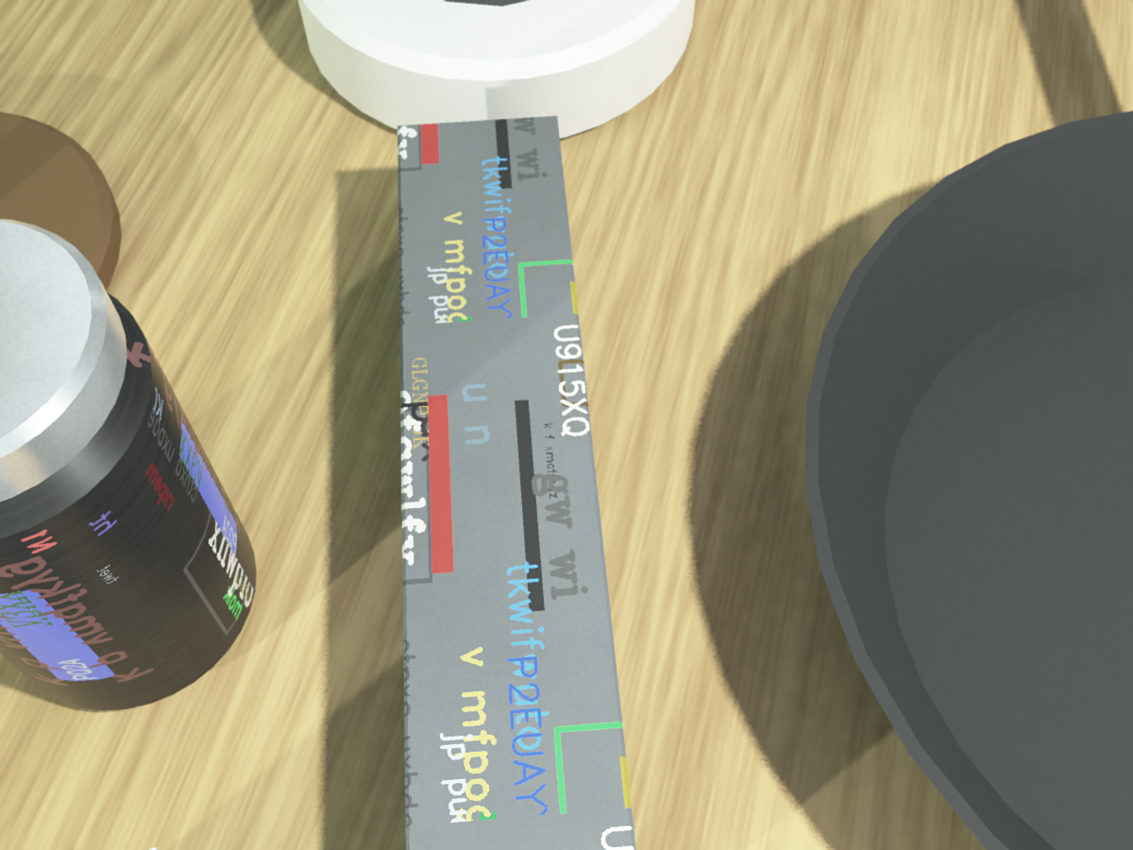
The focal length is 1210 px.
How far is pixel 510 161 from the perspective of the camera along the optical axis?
326 millimetres

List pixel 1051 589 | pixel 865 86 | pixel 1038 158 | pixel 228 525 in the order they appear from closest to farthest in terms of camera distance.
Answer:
pixel 228 525 → pixel 1051 589 → pixel 1038 158 → pixel 865 86

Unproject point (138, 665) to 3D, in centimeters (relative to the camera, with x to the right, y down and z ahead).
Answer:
(-9.4, 5.3, 26.5)

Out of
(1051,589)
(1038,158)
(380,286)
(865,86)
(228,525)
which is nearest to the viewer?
(228,525)

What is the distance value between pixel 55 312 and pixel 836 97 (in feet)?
0.885

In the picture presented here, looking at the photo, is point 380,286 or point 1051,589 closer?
point 1051,589

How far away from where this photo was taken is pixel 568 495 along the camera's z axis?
0.273 m

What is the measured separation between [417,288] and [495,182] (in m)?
0.040

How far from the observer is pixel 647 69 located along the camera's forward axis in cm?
37.9

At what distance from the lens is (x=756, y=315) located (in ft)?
1.142

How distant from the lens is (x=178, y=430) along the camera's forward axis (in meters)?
0.241

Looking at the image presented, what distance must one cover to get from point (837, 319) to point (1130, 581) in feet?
0.324

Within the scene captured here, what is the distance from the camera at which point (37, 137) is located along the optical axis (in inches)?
14.45

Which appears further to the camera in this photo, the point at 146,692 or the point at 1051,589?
the point at 1051,589

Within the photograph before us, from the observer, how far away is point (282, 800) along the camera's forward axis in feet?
0.910

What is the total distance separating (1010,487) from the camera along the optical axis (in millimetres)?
314

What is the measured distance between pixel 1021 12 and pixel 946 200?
0.142m

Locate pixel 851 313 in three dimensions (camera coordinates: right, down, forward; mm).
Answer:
(69, -27, 295)

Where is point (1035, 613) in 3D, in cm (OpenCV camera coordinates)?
(11.5, 4.6, 29.6)

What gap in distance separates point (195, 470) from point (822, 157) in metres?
0.224

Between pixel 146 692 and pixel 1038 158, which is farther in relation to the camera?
pixel 1038 158

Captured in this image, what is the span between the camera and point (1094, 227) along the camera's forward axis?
13.35 inches

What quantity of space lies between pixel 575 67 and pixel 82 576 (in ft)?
0.684
